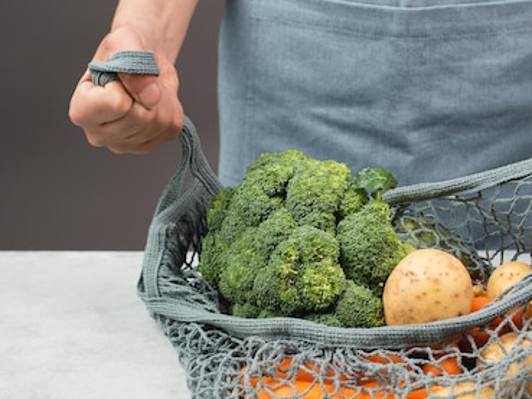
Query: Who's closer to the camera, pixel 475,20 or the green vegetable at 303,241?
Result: Of pixel 475,20 and the green vegetable at 303,241, the shallower in depth is the green vegetable at 303,241.
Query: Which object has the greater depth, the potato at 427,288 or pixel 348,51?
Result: Between pixel 348,51 and the potato at 427,288, the one that lies farther from the camera is pixel 348,51.
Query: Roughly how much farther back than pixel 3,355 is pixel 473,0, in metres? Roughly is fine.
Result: The depth offset of pixel 473,0 relative to pixel 3,355 is 0.3 m.
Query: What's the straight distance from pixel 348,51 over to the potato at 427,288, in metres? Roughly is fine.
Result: Pixel 348,51 and the potato at 427,288 sit about 0.5 m from each other.
